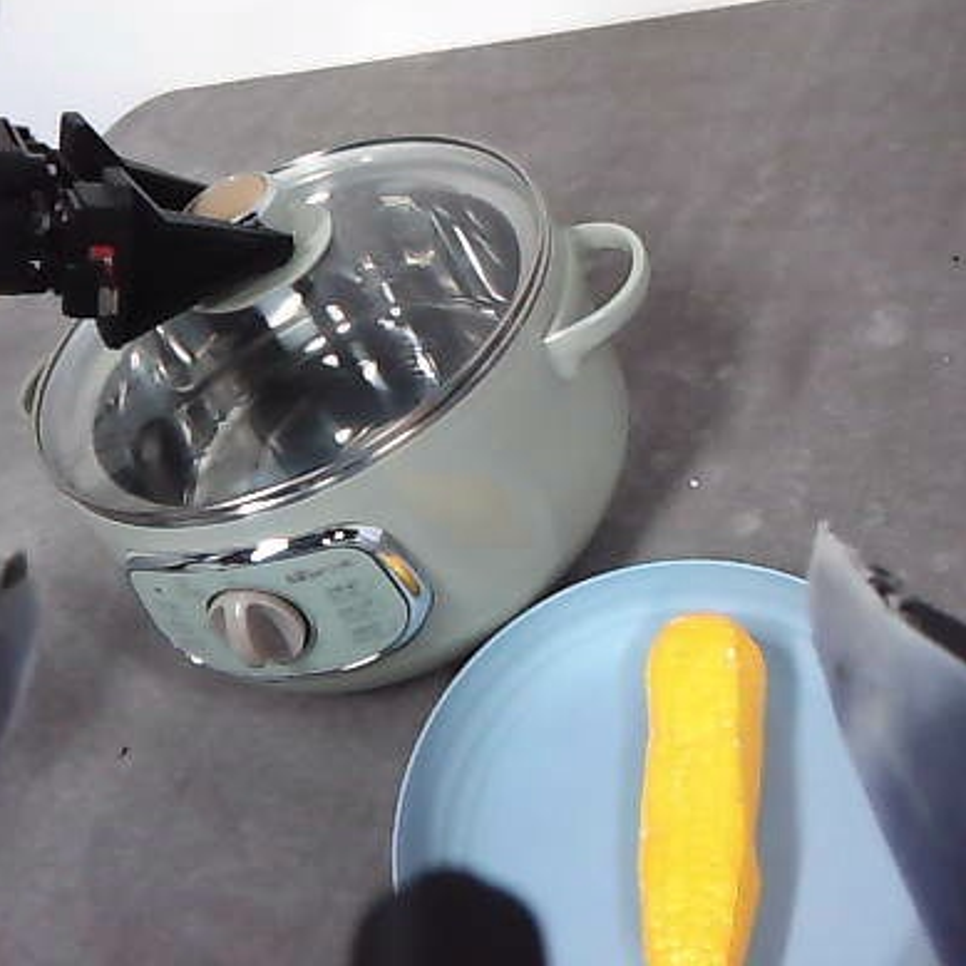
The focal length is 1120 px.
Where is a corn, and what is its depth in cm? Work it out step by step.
Position in the image: (704, 780)
Edges: (642, 788), (761, 792)
Span in pixels = √((761 − 642)² + (792 − 788)²) = 119 px
True span ≈ 3.8 cm
Depth = focal length × true span / span in pixels = 1120 × 3.8 / 119 = 35.8 cm
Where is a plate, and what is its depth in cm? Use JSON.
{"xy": [512, 820], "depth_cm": 41.5}
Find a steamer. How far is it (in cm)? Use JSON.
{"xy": [438, 448], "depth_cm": 40.3}
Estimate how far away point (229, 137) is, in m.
0.979
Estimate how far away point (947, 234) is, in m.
0.558
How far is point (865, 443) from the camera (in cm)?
48.5
